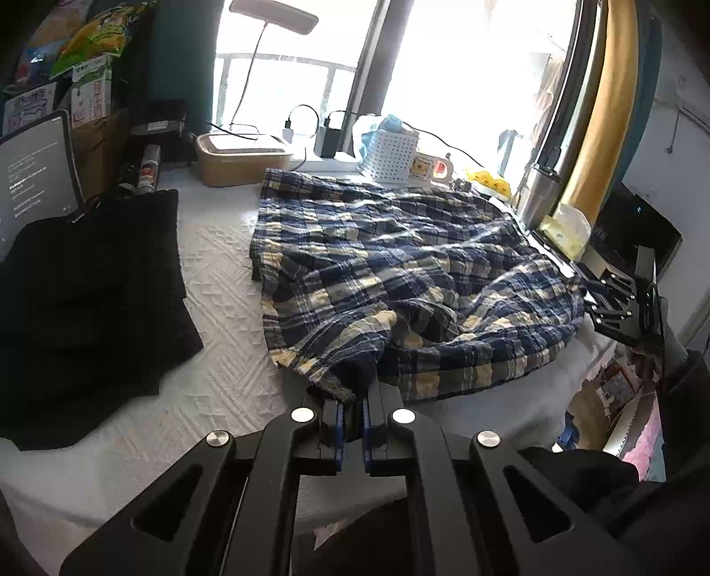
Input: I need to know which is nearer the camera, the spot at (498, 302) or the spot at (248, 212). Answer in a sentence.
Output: The closer one is the spot at (498, 302).
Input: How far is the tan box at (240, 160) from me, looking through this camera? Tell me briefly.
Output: About 13.6 inches.
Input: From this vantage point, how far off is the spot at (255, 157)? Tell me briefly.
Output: 14.1 inches from the camera.
